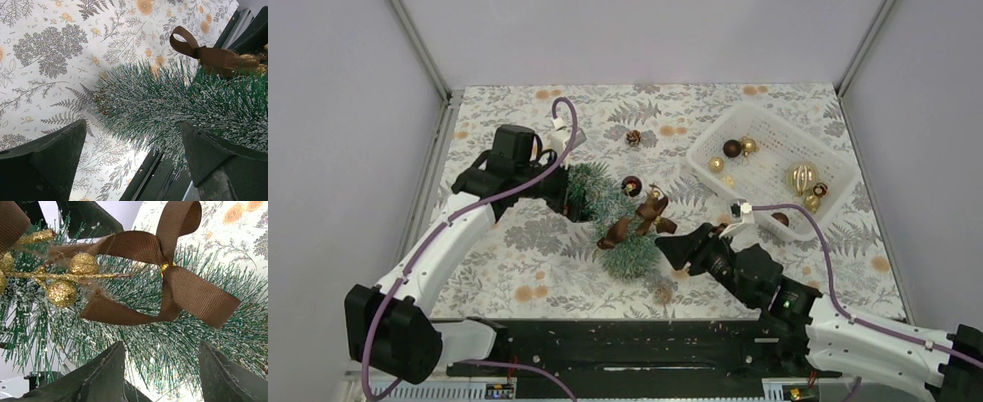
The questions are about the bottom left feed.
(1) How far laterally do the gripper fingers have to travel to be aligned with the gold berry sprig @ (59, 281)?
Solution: left by 0.047 m
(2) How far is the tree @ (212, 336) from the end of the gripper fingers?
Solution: 0.076 m
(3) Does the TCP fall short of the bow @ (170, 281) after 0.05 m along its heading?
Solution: no
